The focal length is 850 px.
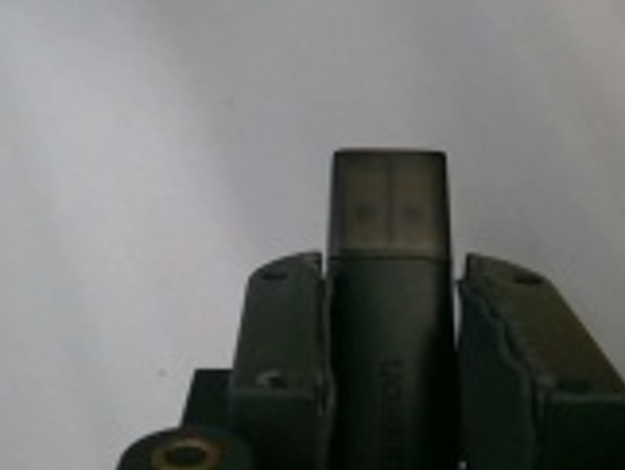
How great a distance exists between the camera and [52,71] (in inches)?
9.18

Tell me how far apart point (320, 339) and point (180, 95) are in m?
0.16

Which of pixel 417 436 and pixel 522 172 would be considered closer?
pixel 417 436

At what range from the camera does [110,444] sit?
194 millimetres

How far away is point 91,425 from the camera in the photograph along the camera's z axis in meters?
0.20

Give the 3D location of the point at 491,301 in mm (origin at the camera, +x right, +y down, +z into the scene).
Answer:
(18, 7, 87)

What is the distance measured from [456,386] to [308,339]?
0.02 metres

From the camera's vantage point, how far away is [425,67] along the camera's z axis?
0.23 metres

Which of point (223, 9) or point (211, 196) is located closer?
point (211, 196)

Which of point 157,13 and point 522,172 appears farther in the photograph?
point 157,13

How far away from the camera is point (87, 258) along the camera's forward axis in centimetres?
21.2

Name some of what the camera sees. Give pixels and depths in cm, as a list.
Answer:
- small black rectangular block (390, 207): 10.1 cm

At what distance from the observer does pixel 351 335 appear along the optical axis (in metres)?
0.09

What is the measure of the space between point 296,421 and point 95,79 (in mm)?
180

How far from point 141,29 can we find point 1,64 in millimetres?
40

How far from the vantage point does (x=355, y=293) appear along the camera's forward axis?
0.09 m

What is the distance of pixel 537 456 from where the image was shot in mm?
70

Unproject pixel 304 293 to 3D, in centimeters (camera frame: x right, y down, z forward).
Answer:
(-0.1, 0.6, 8.8)
